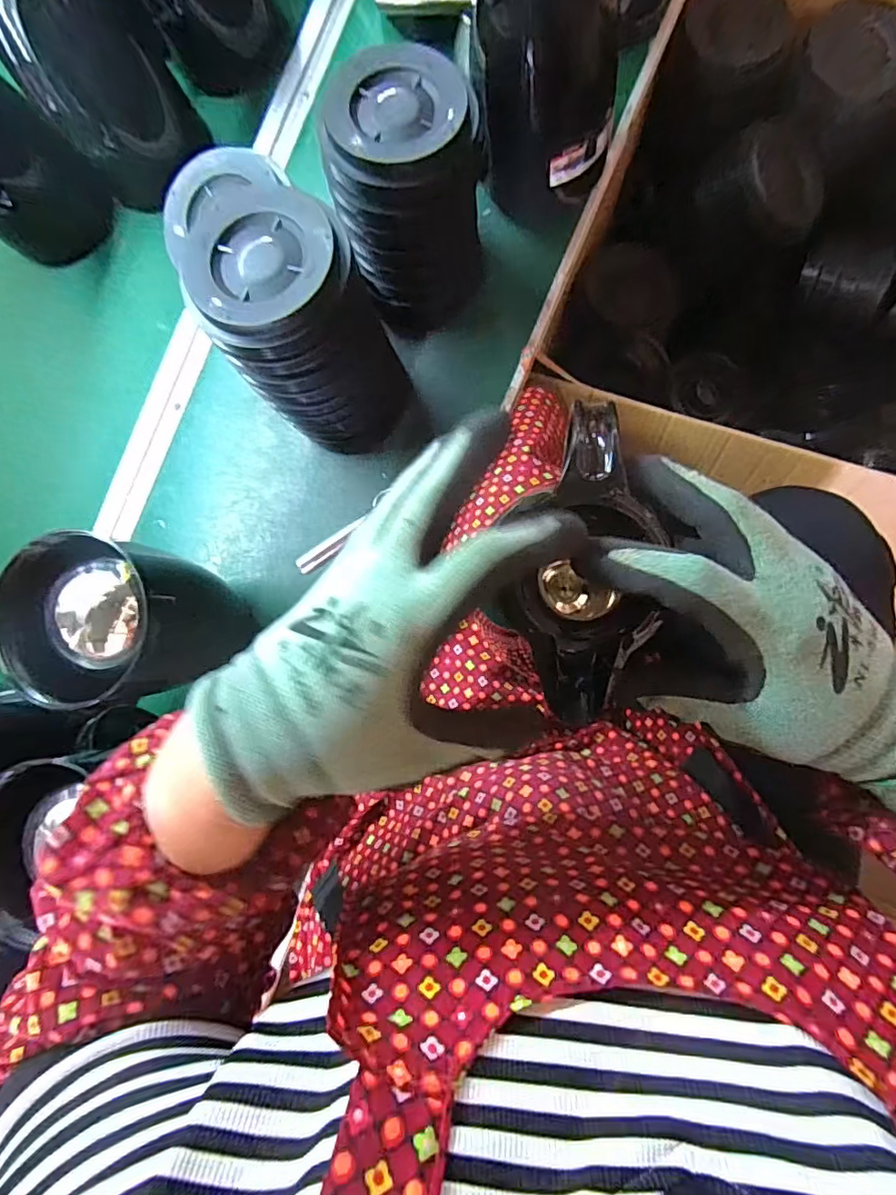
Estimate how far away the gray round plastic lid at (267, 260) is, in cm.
38.0
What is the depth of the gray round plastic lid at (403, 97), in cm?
41.4
